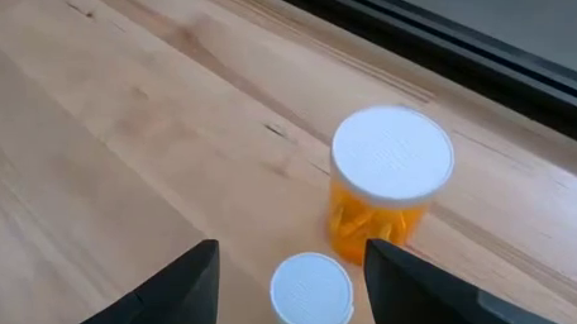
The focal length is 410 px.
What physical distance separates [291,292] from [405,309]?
0.172 feet

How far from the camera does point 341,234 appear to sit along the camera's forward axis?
18.5 centimetres

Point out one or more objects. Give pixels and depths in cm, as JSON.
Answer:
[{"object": "smaller whitish bottle", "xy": [313, 301], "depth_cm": 12.6}, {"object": "white cap", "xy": [390, 185], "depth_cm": 14.7}]

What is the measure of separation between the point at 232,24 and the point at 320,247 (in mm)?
192

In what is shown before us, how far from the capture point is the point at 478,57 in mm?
264

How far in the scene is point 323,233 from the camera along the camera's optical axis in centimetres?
20.5

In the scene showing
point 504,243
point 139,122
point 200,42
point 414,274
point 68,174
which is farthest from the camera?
point 200,42

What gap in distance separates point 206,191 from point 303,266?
4.01 inches

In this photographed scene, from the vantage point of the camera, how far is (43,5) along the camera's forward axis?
0.332 meters

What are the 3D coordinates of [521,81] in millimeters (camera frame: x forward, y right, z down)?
(250, 136, -47)

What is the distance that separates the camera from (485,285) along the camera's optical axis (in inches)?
7.45

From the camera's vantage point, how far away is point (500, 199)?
0.217m

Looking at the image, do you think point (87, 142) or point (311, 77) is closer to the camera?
point (87, 142)

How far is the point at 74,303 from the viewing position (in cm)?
18.1

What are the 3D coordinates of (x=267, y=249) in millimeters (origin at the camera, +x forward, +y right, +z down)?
(199, -10, 43)

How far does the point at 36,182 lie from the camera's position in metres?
0.223

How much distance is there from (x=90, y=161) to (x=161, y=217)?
6.2 cm
